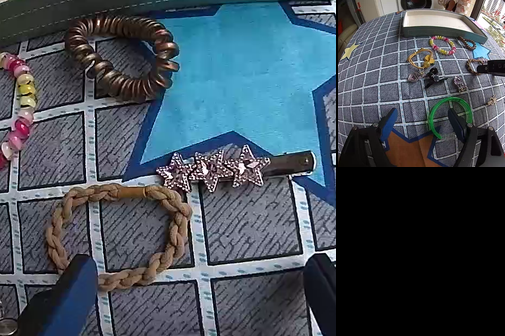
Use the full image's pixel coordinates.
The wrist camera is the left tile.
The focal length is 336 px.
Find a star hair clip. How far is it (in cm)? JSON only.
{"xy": [224, 169], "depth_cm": 12.9}
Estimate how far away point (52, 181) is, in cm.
14.2
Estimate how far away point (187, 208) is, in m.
0.131
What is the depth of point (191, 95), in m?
0.144
